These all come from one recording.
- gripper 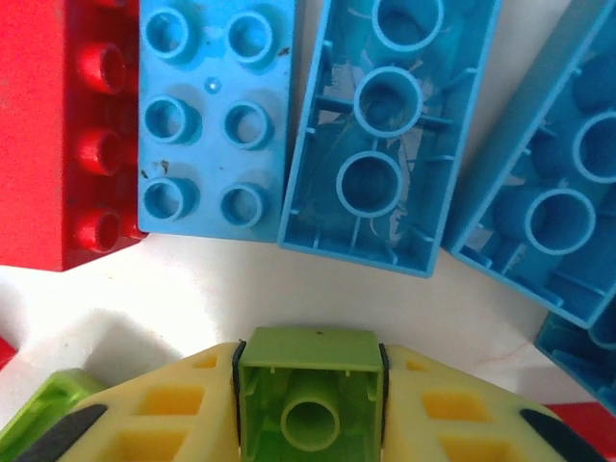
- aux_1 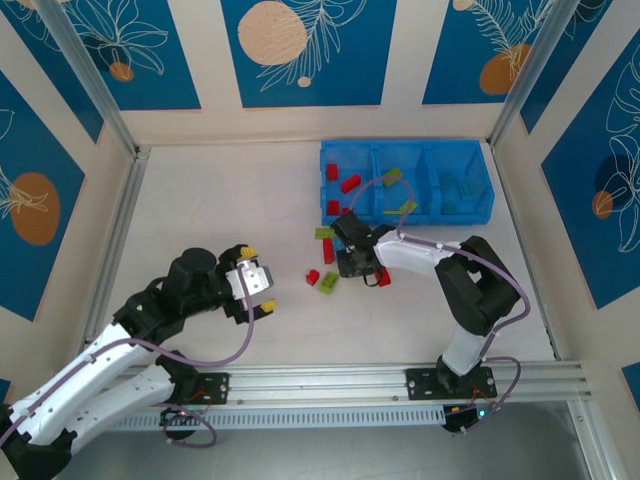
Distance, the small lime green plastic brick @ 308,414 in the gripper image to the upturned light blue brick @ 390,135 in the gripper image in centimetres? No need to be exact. 7 cm.
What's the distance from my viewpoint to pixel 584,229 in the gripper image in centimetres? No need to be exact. 7 cm.
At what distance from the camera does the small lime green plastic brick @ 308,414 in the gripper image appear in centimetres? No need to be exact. 9 cm.
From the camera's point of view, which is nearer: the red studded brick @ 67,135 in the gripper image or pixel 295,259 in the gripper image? The red studded brick @ 67,135 in the gripper image.
